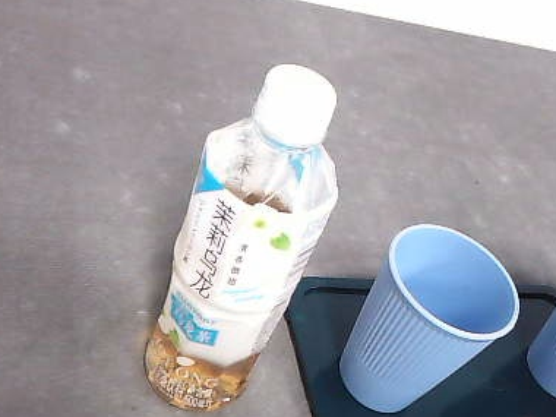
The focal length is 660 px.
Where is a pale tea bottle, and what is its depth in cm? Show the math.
Position in the image: (242, 262)
Opposite edges: (182, 219), (309, 257)
Span in the image = √((309 - 182)² + (257 - 219)²) = 133 px
Actual span ≈ 6.1 cm
Depth = focal length · actual span / span in the image = 660 · 6.1 / 133 = 30.3 cm
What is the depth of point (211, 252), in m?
0.30
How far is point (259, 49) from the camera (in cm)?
66.3
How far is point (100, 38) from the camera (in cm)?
58.2
